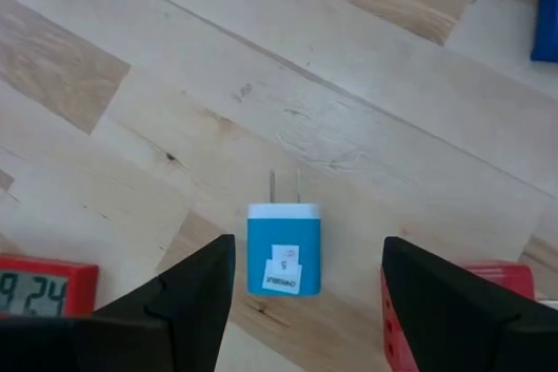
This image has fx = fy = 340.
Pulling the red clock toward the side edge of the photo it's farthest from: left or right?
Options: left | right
right
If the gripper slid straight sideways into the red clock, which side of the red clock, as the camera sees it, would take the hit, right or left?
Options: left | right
right
